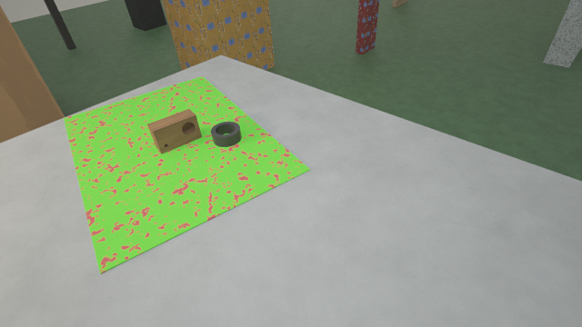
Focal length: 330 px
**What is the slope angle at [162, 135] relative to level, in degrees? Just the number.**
90

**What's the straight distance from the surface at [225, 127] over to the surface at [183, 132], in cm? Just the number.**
6.9

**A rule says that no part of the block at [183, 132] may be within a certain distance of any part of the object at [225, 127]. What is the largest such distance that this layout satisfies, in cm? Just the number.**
2.1

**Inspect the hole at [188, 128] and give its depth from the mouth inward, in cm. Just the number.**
1.5

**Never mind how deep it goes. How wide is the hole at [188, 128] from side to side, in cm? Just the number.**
2.2

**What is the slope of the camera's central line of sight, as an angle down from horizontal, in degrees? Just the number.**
39

